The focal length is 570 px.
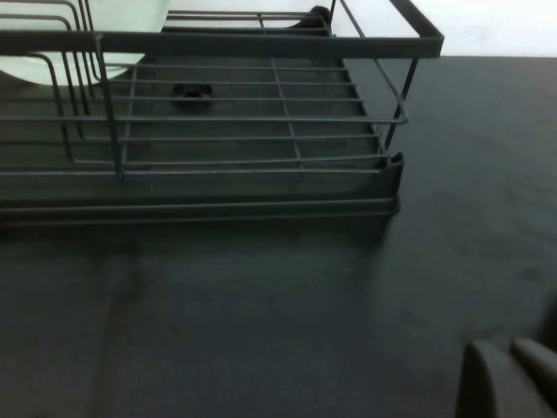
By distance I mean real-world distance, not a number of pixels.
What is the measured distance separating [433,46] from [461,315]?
164mm

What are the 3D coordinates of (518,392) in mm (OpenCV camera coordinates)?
(39, 30, 92)

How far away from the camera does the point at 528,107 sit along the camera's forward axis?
0.543 m

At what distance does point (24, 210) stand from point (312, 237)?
0.607 ft

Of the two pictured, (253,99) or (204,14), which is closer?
(253,99)

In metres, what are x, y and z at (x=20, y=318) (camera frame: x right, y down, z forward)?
(-0.137, 0.058, 0.305)

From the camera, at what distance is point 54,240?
1.154 feet

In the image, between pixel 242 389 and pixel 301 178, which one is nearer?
pixel 242 389

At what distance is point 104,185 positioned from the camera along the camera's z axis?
0.393 metres

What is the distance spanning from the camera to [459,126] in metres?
0.501

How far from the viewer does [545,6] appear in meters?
0.667

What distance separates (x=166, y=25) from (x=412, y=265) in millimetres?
376

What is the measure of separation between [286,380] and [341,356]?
0.113 feet

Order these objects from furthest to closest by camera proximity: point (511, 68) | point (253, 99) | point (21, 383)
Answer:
point (511, 68), point (253, 99), point (21, 383)

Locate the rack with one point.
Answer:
(215,211)

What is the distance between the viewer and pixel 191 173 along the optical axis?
0.397 meters

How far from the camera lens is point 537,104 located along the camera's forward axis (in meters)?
0.550

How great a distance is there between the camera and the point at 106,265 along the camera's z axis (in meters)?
0.338
